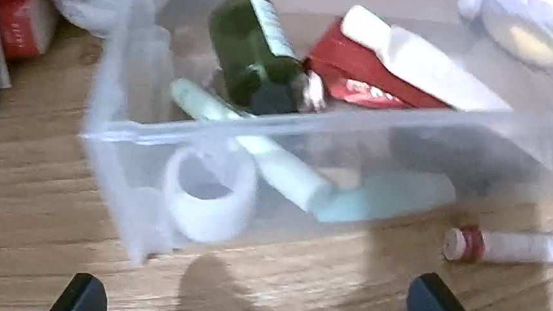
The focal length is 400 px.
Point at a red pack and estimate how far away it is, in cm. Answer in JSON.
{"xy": [354, 72], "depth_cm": 21.0}
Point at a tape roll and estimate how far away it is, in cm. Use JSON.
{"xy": [210, 195], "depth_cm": 13.3}
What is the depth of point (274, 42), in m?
0.19
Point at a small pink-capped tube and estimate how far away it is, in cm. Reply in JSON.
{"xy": [505, 247], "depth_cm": 16.1}
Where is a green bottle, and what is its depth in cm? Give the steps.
Location: (252, 53)
Edge pixels: (219, 65), (291, 47)
Span in pixels = sqrt((291 - 219)^2 + (65 - 47)^2) = 74 px
True span ≈ 3.8 cm
Distance = focal length * true span / span in pixels = 400 * 3.8 / 74 = 20.5 cm
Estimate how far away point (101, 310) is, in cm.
10.5
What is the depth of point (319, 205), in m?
0.15
